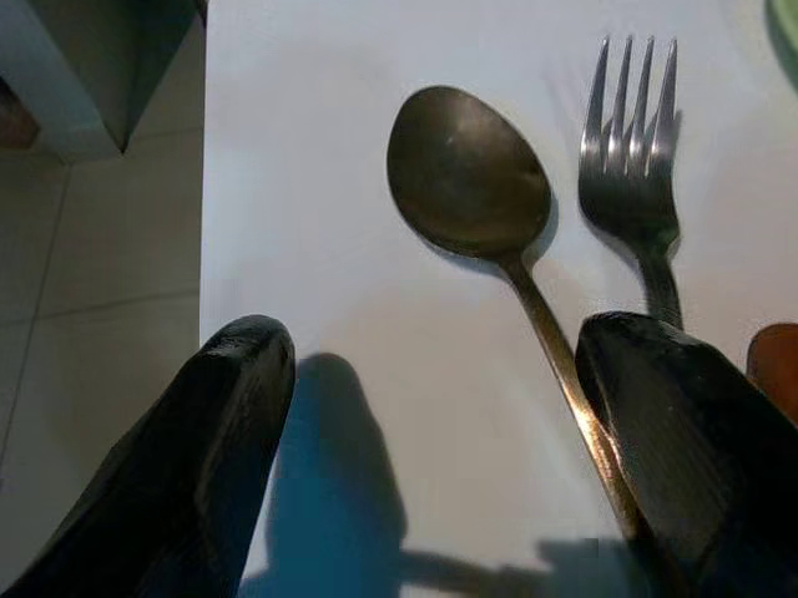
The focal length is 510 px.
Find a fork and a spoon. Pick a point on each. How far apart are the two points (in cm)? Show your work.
Fork: at (625, 165), depth: about 12.9 cm
Spoon: at (469, 186), depth: about 12.8 cm
Offset in the image plane: about 4.0 cm
Depth offset = 12.9 - 12.8 = 0.1 cm
Total distance = sqrt(offset in the image plane^2 + depth offset^2) = sqrt(4.0^2 + 0.1^2) = 4.0 cm
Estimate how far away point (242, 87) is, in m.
0.160
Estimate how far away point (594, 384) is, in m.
0.098
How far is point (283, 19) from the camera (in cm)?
17.9
